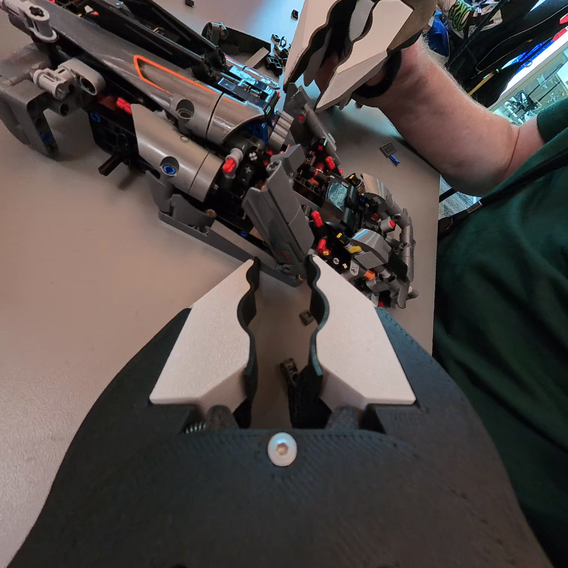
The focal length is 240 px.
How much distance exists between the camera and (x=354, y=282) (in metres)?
0.205

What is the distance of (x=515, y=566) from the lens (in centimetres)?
3.7

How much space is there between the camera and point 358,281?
206 mm

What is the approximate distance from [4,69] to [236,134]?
0.324ft

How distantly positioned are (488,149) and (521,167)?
9.8cm

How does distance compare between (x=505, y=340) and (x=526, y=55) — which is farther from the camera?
(x=526, y=55)

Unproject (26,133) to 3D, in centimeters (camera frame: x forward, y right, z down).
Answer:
(11.6, -12.5, -7.3)

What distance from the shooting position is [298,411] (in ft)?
0.447

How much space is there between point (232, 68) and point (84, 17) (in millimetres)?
68

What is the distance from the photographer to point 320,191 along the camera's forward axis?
0.565ft

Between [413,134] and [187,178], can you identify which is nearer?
[187,178]

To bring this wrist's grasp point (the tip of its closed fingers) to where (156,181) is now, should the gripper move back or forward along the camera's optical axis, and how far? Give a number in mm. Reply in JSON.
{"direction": "back", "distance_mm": 28}

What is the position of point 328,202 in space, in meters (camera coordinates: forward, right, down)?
(0.161, 0.030, -0.055)

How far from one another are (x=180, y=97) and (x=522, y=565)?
178mm

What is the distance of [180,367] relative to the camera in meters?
0.070

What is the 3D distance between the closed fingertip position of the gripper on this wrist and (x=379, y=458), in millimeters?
117

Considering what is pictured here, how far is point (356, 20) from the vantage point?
0.199 m

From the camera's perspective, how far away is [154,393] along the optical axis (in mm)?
64

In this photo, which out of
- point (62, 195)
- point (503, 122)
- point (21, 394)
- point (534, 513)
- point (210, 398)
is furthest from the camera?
point (503, 122)

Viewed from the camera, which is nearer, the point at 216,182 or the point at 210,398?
the point at 210,398

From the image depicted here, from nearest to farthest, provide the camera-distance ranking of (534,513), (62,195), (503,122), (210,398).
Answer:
(210,398) < (62,195) < (534,513) < (503,122)

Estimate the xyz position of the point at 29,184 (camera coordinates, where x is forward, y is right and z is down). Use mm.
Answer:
(123, -131, -51)

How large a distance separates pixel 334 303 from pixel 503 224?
0.827ft

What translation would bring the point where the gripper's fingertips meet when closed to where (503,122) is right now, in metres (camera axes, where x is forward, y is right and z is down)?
(0.181, 0.306, -0.210)

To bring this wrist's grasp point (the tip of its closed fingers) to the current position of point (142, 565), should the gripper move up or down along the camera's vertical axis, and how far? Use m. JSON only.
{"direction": "down", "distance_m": 0.058}

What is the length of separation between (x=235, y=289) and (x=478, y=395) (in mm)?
246

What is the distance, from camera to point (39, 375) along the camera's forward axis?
0.101 meters
